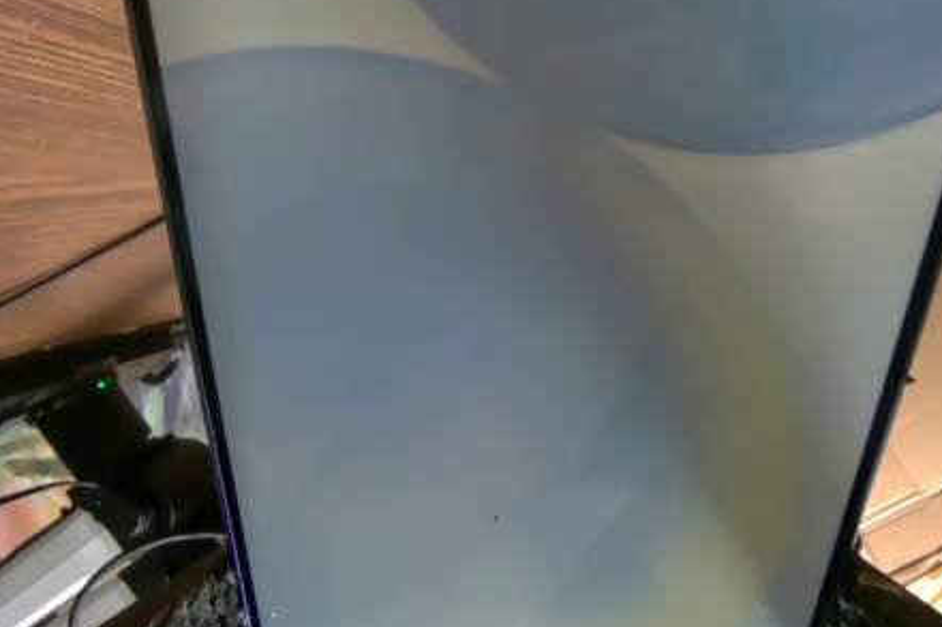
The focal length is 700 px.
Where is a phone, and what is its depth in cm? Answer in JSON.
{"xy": [561, 176], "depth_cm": 6.5}
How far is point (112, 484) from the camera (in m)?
0.498
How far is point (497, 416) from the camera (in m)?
0.075
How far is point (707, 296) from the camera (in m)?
0.070
